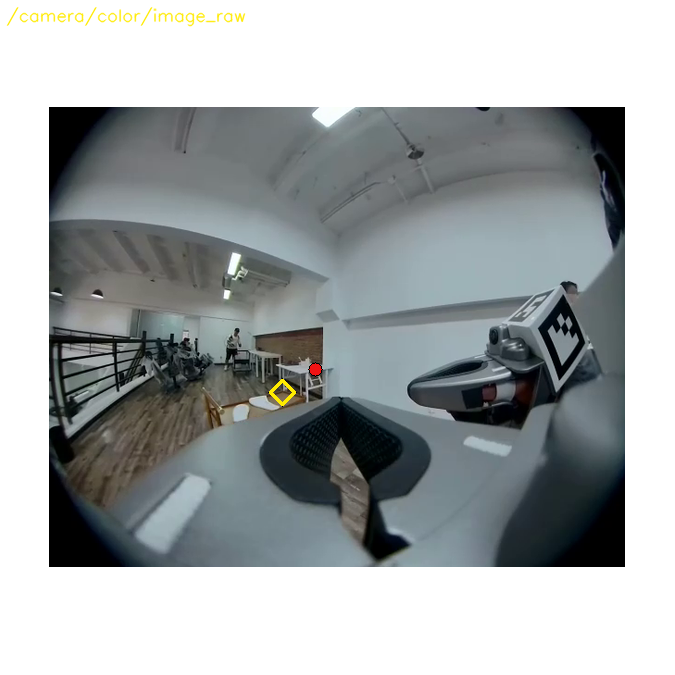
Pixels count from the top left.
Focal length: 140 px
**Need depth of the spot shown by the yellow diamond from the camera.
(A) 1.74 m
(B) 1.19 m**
B

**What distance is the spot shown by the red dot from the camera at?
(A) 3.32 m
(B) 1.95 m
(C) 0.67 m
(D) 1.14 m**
B

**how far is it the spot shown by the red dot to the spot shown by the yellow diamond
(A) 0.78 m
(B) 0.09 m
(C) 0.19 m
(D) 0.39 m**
A

